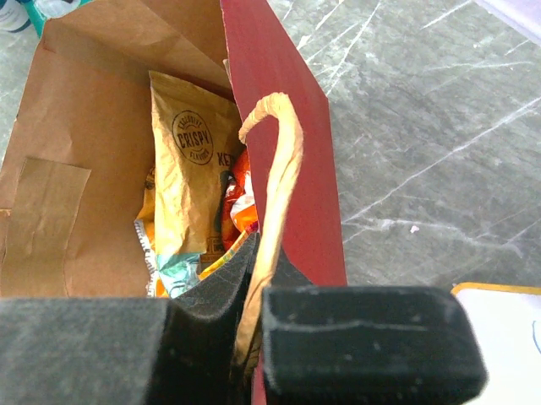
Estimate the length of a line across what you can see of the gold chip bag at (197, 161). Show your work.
True span ≈ 14.9 cm
Opposite edges: (195, 85), (200, 270)
Apparent span = √((200 - 195)² + (270 - 85)²) = 185 px
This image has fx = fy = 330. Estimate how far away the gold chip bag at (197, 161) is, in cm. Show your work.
Distance from the camera = focal length · true span / apparent span = 330 · 14.9 / 185 = 26.6 cm
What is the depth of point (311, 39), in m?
0.427
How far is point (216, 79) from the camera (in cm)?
26.7
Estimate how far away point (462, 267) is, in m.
0.376
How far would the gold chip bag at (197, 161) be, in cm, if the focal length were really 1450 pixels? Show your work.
Distance from the camera = focal length · true span / apparent span = 1450 · 14.9 / 185 = 116.8 cm
